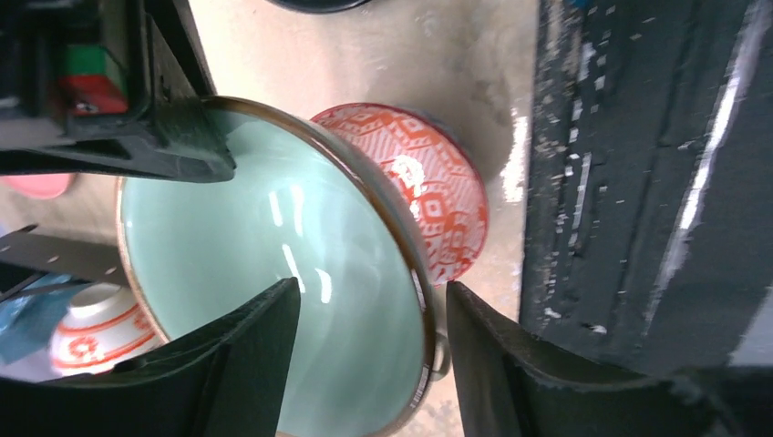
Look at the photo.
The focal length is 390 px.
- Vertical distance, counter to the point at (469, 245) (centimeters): 5.6
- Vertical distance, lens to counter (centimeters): 21.8
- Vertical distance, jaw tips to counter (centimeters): 12.3
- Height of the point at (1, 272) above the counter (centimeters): 10.0
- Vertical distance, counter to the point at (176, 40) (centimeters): 14.7
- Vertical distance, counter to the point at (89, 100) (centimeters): 18.5
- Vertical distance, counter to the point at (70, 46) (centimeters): 18.5
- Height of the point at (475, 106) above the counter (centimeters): 0.0
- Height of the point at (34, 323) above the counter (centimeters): 11.5
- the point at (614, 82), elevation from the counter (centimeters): 0.0
